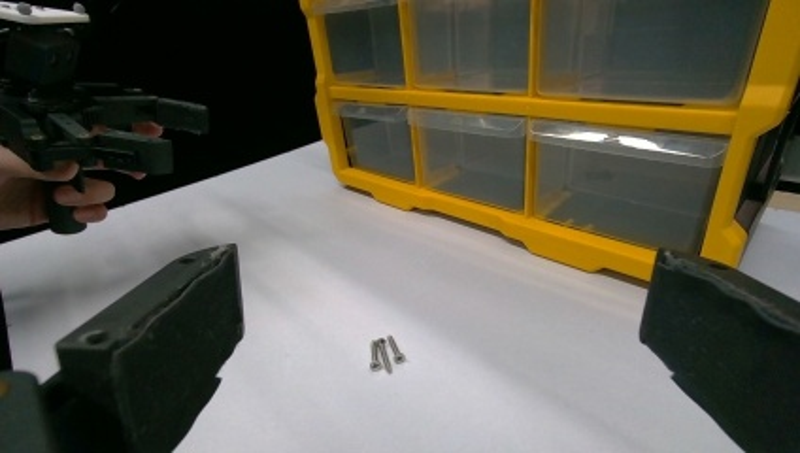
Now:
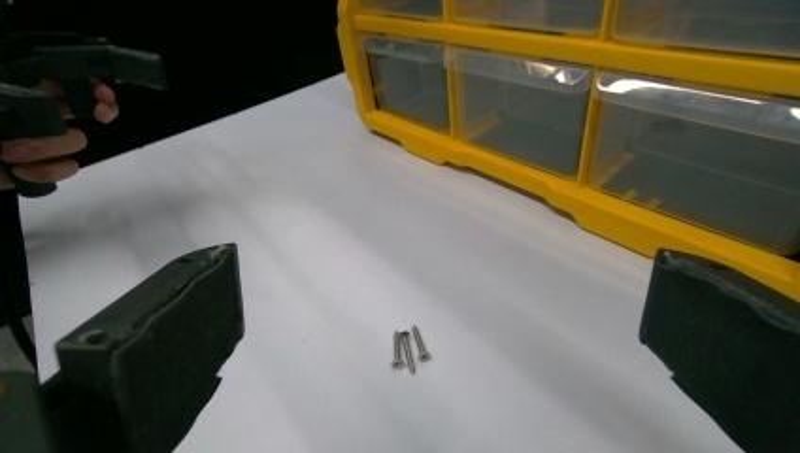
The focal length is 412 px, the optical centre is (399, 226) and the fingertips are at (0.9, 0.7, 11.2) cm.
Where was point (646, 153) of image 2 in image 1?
[580, 191]
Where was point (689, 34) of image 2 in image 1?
[597, 92]
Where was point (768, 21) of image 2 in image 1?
[654, 82]
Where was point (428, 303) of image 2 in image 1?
[401, 318]
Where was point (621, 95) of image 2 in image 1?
[550, 136]
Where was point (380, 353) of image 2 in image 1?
[359, 359]
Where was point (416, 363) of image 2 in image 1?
[392, 365]
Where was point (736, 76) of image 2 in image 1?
[633, 117]
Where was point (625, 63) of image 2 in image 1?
[550, 112]
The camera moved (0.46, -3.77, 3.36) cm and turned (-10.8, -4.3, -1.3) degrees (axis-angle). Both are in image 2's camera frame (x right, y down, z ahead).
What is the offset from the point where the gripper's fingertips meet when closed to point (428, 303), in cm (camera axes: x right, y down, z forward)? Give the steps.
In image 1: (401, 318)
Lens distortion: small
Corrected for the turn = (401, 318) rotated by (10.8, 4.3, 1.3) degrees = (430, 239)
Shift in y = 239 - 303 = -64 px
Pixels from centre = 239 - 226 = 13 px
Depth = (focal length × move down - pixels from centre × move ahead) / shift = (412 × (-3.77) - 13 × 3.36) / (-64) = (-1553.24 - 43.68) / (-64) = -1596.92 / (-64) = 25.0 cm
Right of the camera = (x - centre x) × depth / focal length = (428 - 399) × 25.0 / 412 = 1.8 cm
Down from the camera = (y - centre y) × depth / focal length = (303 - 226) × 25.0 / 412 = 4.7 cm
Offset = (right, down, depth) - fingertips = (1.8, 4.7, 25.0) - (0.9, 0.7, 11.2) = (0.9, 4.0, 13.8) cm
Between the fingers? no
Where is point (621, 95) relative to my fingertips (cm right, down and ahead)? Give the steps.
In image 1: (550, 136)
Lens distortion: small
Corrected for the turn = (550, 136) rotated by (10.8, 4.3, 1.3) degrees = (600, 50)
Shift in y = 50 - 95 = -45 px
Pixels from centre = 50 - 226 = -176 px
Depth = (focal length × move down - pixels from centre × move ahead) / shift = (412 × (-3.77) - (-176) × 3.36) / (-45) = (-1553.24 - (-591.36)) / (-45) = -961.88 / (-45) = 21.4 cm
Right of the camera = (x - centre x) × depth / focal length = (621 - 399) × 21.4 / 412 = 11.5 cm
Down from the camera = (y - centre y) × depth / focal length = (95 - 226) × 21.4 / 412 = -6.8 cm
Offset = (right, down, depth) - fingertips = (11.5, -6.8, 21.4) - (0.9, 0.7, 11.2) = (10.6, -7.5, 10.2) cm
Between the fingers? no
